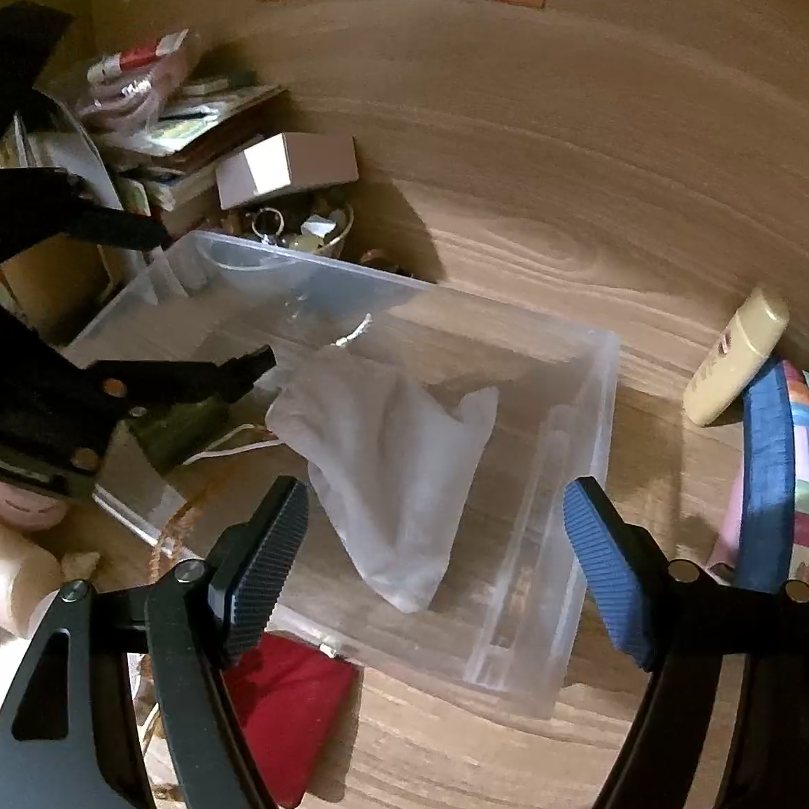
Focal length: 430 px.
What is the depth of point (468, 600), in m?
0.18
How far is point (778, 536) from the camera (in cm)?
14.4
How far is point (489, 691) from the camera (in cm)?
15.3
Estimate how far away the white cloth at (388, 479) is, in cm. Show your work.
Real size ≈ 7.4 cm
Opposite edges: (290, 447), (464, 505)
Apparent size = sqrt((464 - 290)^2 + (505 - 447)^2) = 183 px
Distance from the camera = focal length * real size / apparent size = 430 * 7.4 / 183 = 17.4 cm
